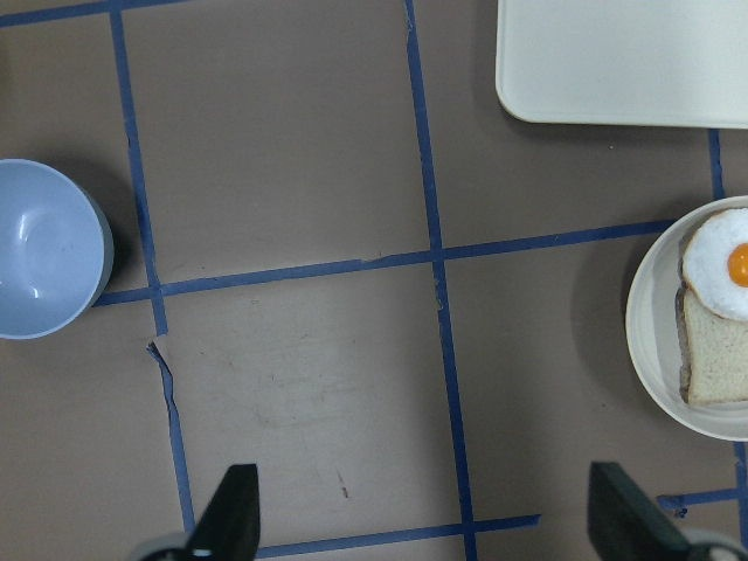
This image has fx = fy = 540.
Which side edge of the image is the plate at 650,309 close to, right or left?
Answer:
right
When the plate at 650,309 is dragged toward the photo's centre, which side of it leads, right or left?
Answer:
left
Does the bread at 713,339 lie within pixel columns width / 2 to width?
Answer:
yes
